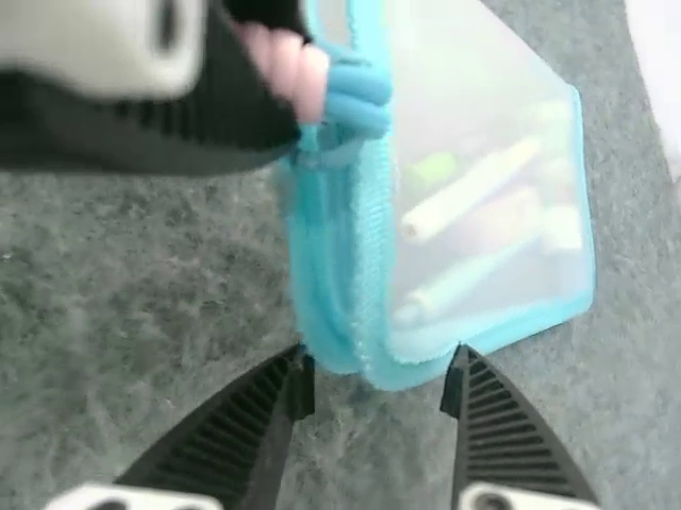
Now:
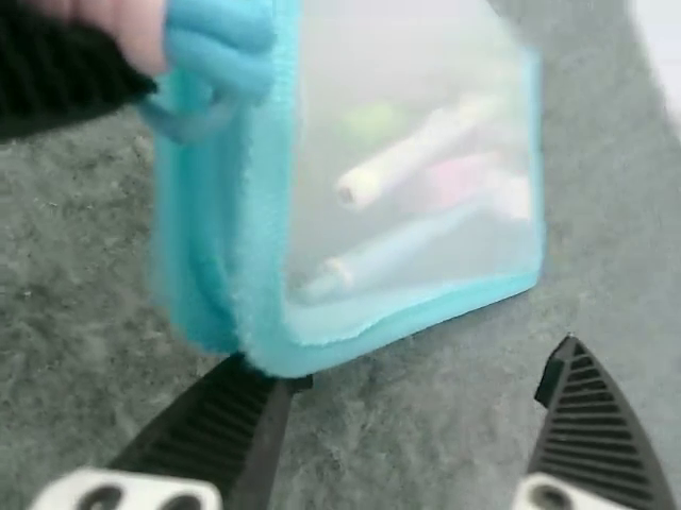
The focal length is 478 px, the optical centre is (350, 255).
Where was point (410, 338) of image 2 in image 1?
hidden
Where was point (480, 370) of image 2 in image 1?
hidden
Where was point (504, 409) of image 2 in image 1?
hidden
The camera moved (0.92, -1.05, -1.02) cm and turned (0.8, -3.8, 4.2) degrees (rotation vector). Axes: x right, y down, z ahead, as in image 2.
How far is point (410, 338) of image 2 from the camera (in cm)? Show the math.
Same point in image 1: hidden, so can't triangulate
Estimated depth ≈ 21.4 cm
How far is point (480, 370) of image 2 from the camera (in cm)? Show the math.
Same point in image 1: hidden, so can't triangulate
Estimated depth ≈ 23.0 cm
